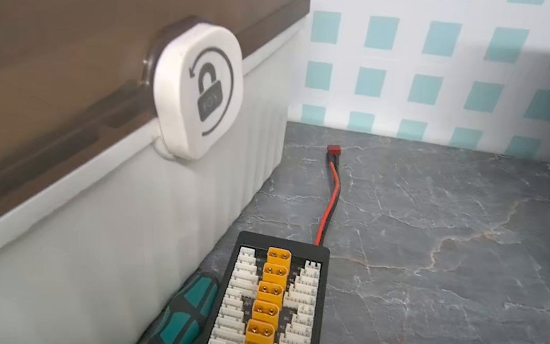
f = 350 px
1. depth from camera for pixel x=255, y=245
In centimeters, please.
24.7
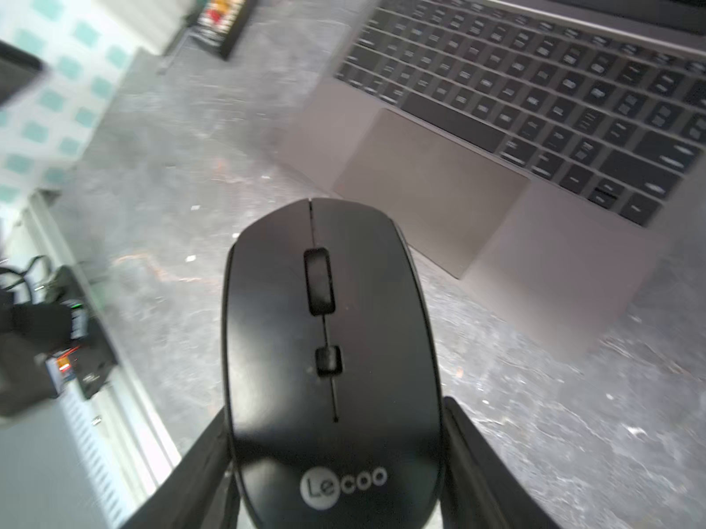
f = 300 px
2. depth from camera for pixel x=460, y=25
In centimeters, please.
25.6
